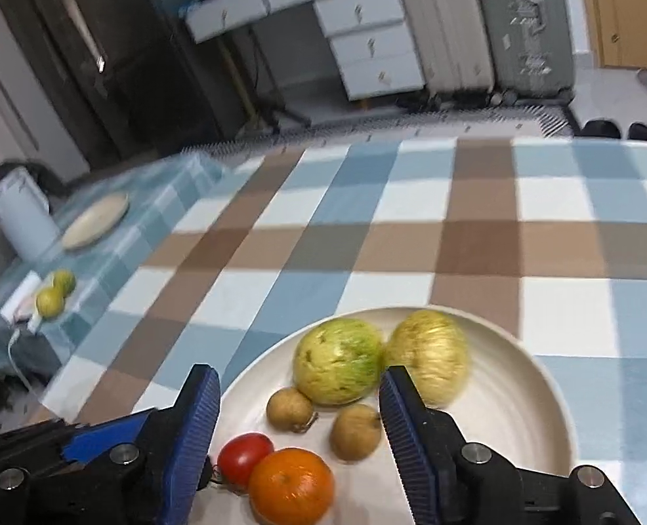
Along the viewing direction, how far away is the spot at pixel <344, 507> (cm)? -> 18.0 centimeters
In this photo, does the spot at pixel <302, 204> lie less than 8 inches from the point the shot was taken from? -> no
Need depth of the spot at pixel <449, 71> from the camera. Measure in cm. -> 146.8 centimeters
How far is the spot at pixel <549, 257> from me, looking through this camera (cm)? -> 26.2 centimeters
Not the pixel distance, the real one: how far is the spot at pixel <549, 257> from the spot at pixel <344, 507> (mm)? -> 218 millimeters
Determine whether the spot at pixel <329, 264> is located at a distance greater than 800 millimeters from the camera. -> no
